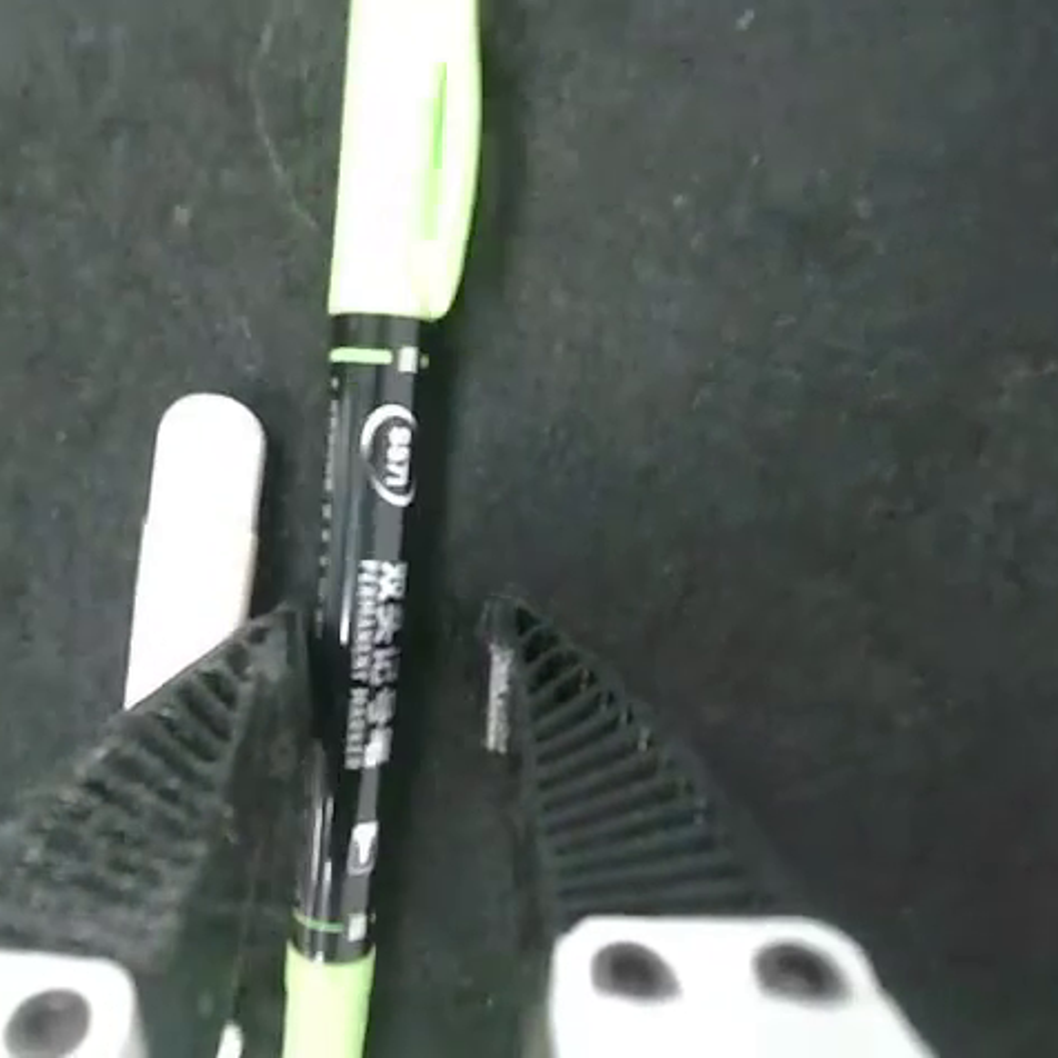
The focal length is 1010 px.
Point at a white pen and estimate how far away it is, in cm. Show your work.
Location: (194, 550)
Edges: (138, 547), (255, 561)
Size in the image = √((255 - 138)² + (561 - 547)²) = 118 px
Real size ≈ 1.4 cm
Depth = focal length × real size / size in the image = 1010 × 1.4 / 118 = 12.0 cm
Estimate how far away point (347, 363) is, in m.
0.12
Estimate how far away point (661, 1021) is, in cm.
7.1
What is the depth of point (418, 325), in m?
0.12
